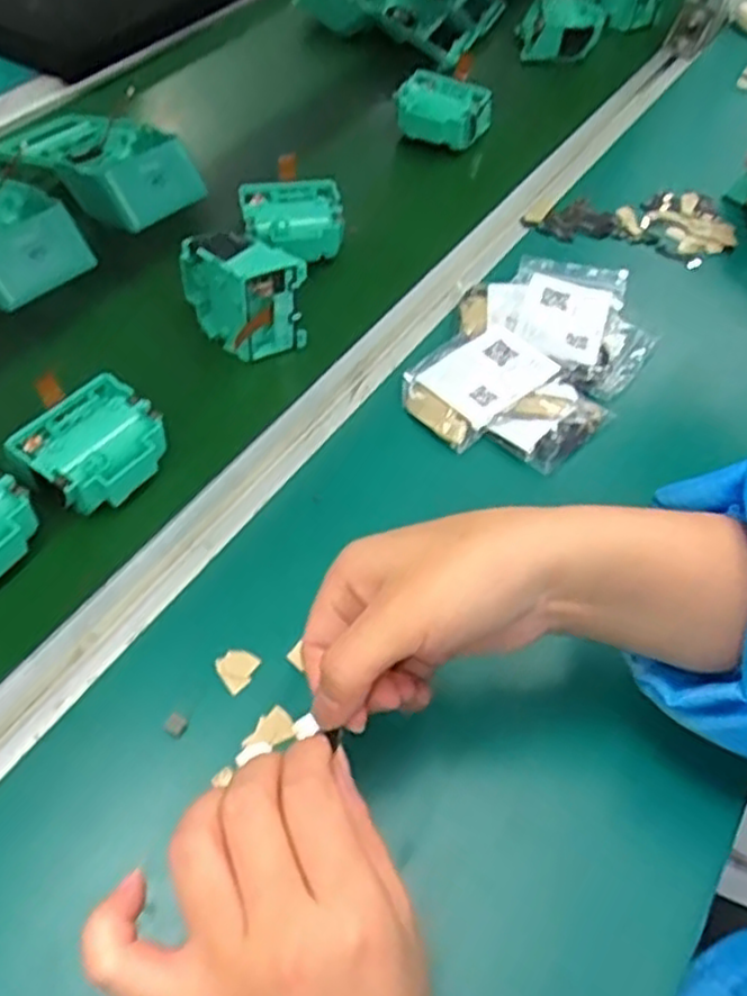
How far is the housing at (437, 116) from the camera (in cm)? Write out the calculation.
Edges: (393, 98), (491, 124)
Physical span ≈ 9.0 cm
Span in the image = √((491 - 393)² + (124 - 98)²) = 101 px
Focal length ≈ 800 px
Distance from the camera = focal length × physical span / span in the image = 800 × 9.0 / 101 = 71.3 cm
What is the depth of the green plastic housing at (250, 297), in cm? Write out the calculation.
Edges: (244, 235), (244, 362)
Physical span ≈ 8.5 cm
Span in the image = 362 - 235 = 127 px
Distance from the camera = focal length × physical span / span in the image = 800 × 8.5 / 127 = 53.5 cm
